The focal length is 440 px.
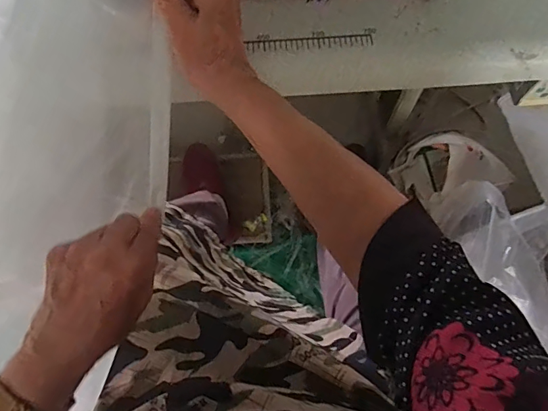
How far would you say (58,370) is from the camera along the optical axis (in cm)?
31.6

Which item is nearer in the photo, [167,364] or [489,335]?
[489,335]

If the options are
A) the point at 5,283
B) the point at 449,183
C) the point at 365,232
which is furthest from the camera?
the point at 449,183

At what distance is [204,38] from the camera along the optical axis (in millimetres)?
333

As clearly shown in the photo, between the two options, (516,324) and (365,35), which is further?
(365,35)

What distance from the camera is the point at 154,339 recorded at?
0.513 meters

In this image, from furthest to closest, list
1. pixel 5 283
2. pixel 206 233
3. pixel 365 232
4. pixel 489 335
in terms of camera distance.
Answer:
pixel 206 233 > pixel 5 283 > pixel 365 232 > pixel 489 335

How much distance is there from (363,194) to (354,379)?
229mm

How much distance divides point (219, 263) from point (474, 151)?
0.631 m

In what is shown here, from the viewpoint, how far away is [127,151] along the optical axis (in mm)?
373

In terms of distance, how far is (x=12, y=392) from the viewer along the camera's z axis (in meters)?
0.316

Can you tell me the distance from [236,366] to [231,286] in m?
0.228

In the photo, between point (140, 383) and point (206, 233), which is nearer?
point (140, 383)

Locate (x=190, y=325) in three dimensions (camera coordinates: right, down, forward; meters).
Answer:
(-0.098, 0.141, 0.523)

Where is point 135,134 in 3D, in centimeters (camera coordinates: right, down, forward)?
(-11.5, -6.0, 36.9)

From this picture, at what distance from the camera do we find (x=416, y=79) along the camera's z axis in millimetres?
422

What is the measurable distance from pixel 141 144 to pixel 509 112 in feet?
1.984

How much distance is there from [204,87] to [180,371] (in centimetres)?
32.0

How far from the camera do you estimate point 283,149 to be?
33.3 cm

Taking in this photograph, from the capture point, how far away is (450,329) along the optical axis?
24.8 cm

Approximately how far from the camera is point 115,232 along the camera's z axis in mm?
329

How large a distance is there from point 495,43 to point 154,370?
487 millimetres

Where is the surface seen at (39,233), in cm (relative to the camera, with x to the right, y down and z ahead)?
(-18.2, 2.1, 34.8)
